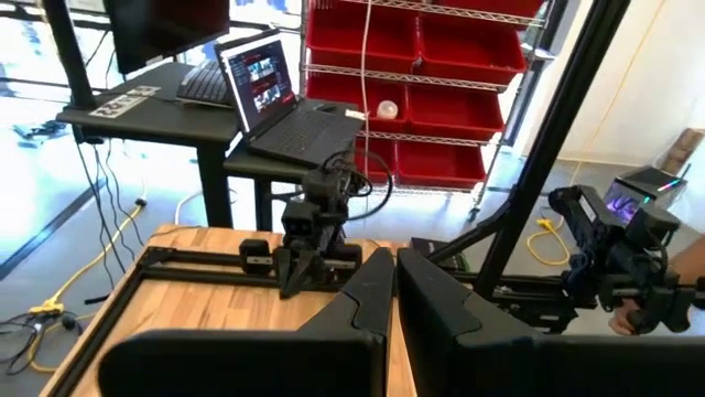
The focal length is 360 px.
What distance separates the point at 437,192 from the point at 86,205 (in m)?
2.496

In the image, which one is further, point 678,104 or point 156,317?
point 678,104

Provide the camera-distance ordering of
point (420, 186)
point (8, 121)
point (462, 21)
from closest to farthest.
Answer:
1. point (462, 21)
2. point (420, 186)
3. point (8, 121)

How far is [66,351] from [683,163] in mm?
4308

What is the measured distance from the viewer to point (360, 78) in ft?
6.769

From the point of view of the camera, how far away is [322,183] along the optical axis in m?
0.583

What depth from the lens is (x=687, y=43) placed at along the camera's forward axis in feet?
8.090

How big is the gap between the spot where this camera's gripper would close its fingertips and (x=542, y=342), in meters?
0.075

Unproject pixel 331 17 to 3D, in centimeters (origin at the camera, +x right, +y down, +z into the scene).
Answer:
(-13.4, -101.1, 193.6)

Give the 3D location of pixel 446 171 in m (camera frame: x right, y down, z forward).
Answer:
(0.626, -0.214, 2.454)

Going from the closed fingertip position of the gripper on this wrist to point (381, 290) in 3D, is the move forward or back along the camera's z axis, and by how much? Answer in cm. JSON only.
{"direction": "back", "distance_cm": 3.5}

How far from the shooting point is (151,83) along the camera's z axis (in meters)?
1.210

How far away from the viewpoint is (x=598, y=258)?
2.581 feet

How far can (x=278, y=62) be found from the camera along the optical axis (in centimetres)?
117.4

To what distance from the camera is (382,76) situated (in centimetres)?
208.7

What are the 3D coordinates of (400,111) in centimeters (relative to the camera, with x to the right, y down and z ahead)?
(28.5, -57.6, 227.0)

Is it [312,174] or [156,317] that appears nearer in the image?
[312,174]

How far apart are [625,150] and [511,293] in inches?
113.79

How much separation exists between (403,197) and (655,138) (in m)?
2.139

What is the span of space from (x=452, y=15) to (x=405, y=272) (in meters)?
2.278

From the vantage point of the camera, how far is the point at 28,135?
112.87 inches

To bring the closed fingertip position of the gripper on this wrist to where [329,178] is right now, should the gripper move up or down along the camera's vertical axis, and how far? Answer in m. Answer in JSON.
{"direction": "up", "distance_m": 0.061}

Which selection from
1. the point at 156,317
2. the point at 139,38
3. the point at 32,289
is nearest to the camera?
the point at 156,317

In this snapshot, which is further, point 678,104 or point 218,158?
point 678,104

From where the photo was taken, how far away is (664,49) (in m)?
2.488

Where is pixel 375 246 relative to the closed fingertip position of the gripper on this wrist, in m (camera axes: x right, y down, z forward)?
(0.041, 0.095, 0.823)

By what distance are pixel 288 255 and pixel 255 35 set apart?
0.795m
